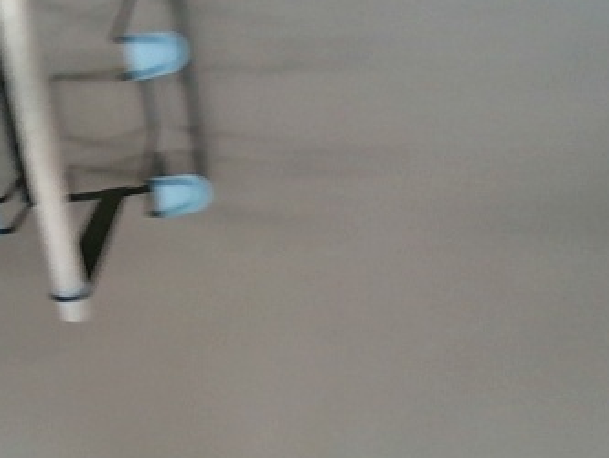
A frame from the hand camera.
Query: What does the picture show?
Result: A blurry view of a plain grey-beige surface, with a pale pole and a dark frame with light blue tips at the upper left.
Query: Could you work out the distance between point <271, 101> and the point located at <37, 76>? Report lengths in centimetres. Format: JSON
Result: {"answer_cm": 21.4}
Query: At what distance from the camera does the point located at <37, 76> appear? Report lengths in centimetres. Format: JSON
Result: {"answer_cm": 30.3}
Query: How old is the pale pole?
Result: I can't tell its age from the photo.
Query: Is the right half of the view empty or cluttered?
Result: Empty
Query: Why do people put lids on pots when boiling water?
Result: A lid traps heat, so the water boils faster.
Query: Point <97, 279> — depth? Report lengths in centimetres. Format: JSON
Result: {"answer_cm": 52.8}
